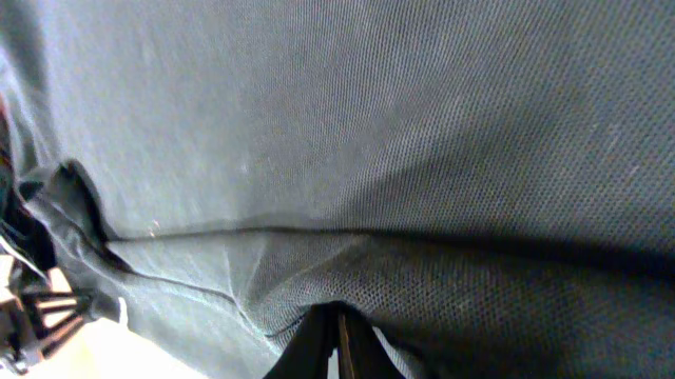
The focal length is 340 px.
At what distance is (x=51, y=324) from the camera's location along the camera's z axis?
1.286 ft

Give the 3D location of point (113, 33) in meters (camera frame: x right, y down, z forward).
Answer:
(-0.106, -0.074, 0.162)

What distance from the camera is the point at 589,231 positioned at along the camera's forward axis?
0.213 feet

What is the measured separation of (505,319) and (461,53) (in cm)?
5.8

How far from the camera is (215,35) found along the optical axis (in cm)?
11.6

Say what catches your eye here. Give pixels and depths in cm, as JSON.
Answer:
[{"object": "shirt fabric", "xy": [422, 158], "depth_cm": 8.2}]

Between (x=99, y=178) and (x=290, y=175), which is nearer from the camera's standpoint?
(x=290, y=175)

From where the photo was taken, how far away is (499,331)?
0.076m

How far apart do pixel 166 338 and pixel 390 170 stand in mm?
264

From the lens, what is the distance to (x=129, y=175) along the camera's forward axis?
0.705 feet

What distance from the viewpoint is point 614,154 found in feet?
0.197

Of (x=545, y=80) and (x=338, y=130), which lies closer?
(x=545, y=80)

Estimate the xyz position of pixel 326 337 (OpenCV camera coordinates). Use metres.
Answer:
(-0.002, 0.032, 0.073)

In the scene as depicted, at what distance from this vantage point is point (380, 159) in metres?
0.090

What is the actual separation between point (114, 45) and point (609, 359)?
0.711ft

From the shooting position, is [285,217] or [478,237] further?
[285,217]

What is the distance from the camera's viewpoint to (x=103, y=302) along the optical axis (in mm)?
383

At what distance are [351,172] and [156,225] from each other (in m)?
0.163
